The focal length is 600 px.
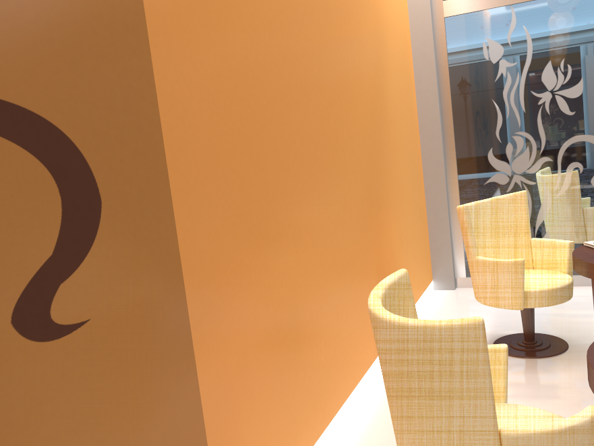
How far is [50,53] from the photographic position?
58.6 inches

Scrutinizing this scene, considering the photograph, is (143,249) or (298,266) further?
(298,266)

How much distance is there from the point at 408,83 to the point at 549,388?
2.88 m

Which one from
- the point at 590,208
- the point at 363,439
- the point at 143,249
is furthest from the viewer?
the point at 590,208

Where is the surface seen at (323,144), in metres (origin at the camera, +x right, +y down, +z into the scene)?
(0.15, -0.42, 3.23)

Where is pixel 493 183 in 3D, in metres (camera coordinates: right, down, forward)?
(1.79, -0.36, 5.46)

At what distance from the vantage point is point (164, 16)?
6.39 ft

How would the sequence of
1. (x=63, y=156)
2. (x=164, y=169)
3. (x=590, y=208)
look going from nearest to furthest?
(x=63, y=156) < (x=164, y=169) < (x=590, y=208)

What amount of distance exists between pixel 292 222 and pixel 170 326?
1.05 m

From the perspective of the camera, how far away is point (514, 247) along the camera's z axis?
4304mm

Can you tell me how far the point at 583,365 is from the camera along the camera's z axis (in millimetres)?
3665

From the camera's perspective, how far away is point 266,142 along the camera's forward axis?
8.49 ft

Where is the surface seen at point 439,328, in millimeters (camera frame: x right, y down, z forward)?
(392, 291, 1651)

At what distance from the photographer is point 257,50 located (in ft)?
8.40

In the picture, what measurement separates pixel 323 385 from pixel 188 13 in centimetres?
189

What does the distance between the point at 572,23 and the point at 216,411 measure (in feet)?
14.9

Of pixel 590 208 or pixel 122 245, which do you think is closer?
pixel 122 245

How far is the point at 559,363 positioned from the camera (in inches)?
147

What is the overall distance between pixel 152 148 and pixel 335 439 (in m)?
1.97

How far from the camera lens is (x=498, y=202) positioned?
4.30 metres

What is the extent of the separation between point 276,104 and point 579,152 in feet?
11.5

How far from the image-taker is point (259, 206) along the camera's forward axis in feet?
8.18
